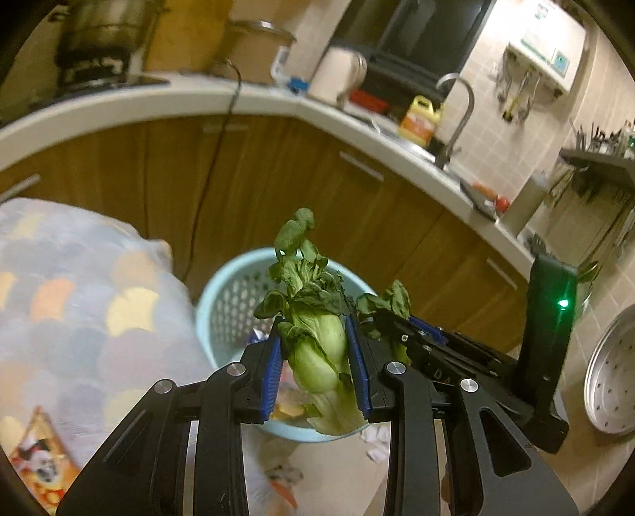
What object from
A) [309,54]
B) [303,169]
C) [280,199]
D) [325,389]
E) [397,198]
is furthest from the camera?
[309,54]

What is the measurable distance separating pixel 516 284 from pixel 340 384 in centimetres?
68.9

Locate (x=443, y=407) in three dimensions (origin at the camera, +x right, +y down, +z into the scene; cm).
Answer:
(4.1, 4.7, 6.1)

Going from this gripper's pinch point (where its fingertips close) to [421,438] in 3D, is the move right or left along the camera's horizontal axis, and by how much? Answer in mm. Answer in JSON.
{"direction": "right", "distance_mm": 26}

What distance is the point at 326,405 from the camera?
0.329 ft

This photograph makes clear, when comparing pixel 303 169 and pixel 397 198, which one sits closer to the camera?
pixel 397 198

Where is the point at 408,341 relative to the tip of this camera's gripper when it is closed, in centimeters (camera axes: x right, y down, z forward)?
(6.4, 2.0, 2.6)

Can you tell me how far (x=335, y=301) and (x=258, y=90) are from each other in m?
0.665

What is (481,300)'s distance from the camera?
23.44 inches

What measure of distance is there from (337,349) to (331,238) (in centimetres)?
68.5

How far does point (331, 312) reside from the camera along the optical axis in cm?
11.4

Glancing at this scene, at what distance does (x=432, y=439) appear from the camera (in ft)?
0.144

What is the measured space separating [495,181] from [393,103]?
62.4 cm

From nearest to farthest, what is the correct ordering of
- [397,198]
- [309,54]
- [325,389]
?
1. [325,389]
2. [397,198]
3. [309,54]

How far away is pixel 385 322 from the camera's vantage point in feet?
0.617

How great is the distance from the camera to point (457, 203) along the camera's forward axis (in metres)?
0.522

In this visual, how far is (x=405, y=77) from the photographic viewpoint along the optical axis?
88.3 cm

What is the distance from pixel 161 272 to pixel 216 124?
1.343ft

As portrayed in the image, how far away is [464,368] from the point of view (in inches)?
4.33

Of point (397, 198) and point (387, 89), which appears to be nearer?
point (397, 198)

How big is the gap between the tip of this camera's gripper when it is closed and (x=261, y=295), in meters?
0.284

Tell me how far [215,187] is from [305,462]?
36.37 inches

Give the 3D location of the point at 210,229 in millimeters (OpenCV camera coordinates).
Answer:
(-331, -104, 702)

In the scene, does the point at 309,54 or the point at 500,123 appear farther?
the point at 309,54

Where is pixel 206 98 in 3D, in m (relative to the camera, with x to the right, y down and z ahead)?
(-0.222, -0.330, 0.370)

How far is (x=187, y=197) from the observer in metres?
0.532

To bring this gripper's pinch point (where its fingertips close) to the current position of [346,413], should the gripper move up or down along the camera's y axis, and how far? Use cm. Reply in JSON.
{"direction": "down", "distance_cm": 3.7}
